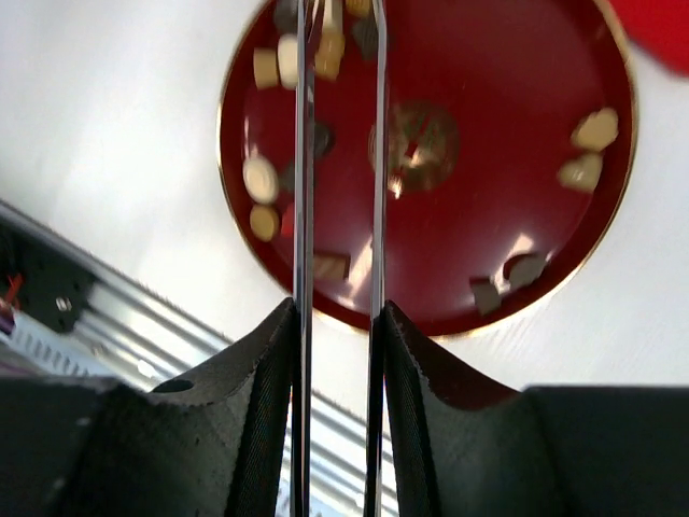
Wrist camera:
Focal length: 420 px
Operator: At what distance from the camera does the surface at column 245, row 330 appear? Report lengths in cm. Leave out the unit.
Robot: 38.0
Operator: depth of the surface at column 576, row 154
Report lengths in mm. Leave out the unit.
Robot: 311
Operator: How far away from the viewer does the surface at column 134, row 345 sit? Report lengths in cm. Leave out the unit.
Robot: 39.9
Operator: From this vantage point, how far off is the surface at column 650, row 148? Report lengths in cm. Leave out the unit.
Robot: 30.7
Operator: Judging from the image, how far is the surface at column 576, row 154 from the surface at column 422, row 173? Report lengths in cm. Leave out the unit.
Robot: 11.4
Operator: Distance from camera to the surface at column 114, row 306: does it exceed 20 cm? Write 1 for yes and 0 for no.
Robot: 1
